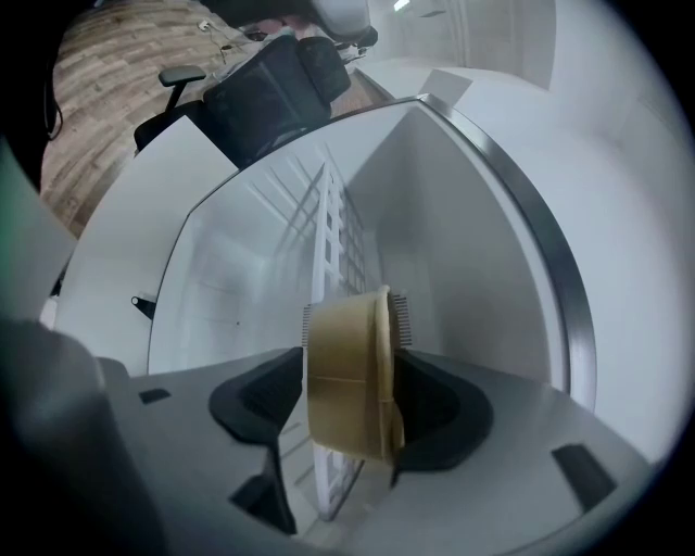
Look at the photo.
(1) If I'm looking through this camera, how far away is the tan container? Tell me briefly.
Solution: 3.1 inches.
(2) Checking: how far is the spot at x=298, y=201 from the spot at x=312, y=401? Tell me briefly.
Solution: approx 10.0 inches
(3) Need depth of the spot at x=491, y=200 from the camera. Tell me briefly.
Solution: Roughly 2.5 inches.
